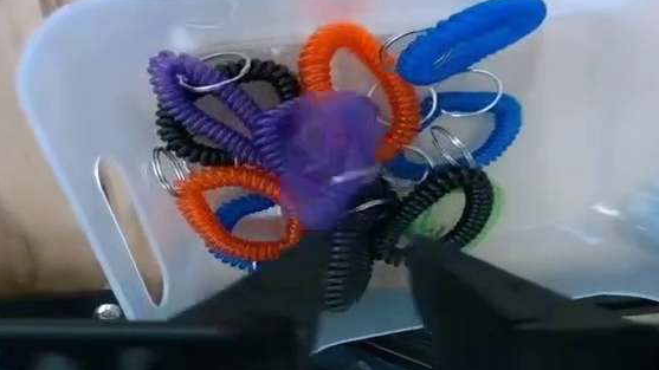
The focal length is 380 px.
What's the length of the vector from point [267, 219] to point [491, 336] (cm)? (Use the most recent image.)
Point [267, 219] and point [491, 336] sit about 11.3 cm from each other.
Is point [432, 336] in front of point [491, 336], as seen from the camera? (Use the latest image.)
No
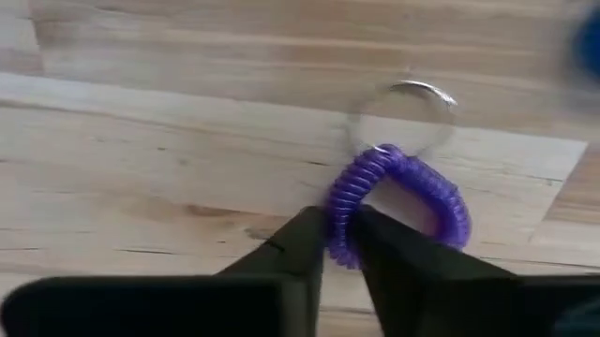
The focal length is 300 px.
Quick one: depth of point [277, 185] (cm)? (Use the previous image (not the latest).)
The camera sees point [277, 185] at a depth of 13.9 cm.
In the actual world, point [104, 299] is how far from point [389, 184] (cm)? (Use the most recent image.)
A string stretched from point [104, 299] to point [389, 184] would measure 8.2 cm.
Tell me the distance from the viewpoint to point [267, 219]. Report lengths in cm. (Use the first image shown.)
Seen from the camera, point [267, 219] lies at a depth of 16.1 cm.
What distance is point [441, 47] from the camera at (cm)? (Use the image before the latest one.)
Along the camera's viewing axis, point [441, 47] is 13.2 cm out.
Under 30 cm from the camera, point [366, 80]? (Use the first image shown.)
Yes
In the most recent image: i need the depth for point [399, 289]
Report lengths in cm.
The camera is separated from point [399, 289] by 7.0 cm.
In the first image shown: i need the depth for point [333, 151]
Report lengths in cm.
The camera's distance to point [333, 151] comes out to 13.3 cm.
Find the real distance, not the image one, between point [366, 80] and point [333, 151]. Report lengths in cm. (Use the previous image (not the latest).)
The distance of point [366, 80] from point [333, 151] is about 3.7 cm.
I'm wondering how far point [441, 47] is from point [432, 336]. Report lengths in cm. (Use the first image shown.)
Point [441, 47] lies at a distance from point [432, 336] of about 9.4 cm.
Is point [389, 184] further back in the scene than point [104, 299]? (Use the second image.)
Yes
